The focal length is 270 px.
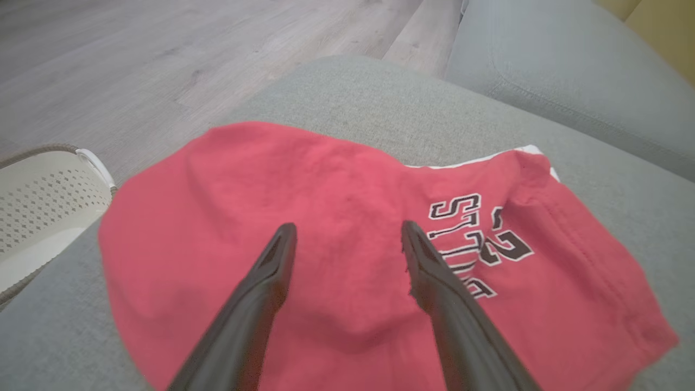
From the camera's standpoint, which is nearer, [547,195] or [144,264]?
[144,264]

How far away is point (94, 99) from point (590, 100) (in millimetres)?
1162

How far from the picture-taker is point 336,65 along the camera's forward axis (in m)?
0.301

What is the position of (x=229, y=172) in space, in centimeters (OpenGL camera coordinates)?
(-5.1, 1.5, -11.5)

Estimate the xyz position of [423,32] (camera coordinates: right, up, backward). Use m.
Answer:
(0.403, 0.928, -1.385)

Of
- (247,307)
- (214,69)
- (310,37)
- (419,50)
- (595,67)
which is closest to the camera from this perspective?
(247,307)

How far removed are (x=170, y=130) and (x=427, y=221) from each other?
0.793 meters

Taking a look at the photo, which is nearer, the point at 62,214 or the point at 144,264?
the point at 144,264

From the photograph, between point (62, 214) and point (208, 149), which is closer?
point (208, 149)

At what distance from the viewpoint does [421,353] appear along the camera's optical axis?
104 mm

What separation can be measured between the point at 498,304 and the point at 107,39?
138.7 cm

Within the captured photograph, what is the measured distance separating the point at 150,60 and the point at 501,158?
1148 mm

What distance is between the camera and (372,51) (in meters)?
1.150

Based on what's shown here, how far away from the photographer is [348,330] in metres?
0.103

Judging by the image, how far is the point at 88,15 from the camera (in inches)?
38.99

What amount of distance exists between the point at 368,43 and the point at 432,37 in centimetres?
41.0

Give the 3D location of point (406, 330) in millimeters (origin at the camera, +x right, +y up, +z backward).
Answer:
(24, -50, -108)

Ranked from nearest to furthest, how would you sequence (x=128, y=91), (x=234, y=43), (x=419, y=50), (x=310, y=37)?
1. (x=128, y=91)
2. (x=234, y=43)
3. (x=310, y=37)
4. (x=419, y=50)

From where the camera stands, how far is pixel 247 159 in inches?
4.59

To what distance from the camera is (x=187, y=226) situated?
0.113 metres

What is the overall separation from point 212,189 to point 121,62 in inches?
43.43

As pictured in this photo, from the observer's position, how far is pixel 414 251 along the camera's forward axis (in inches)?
3.47

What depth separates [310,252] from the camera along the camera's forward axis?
0.106 meters
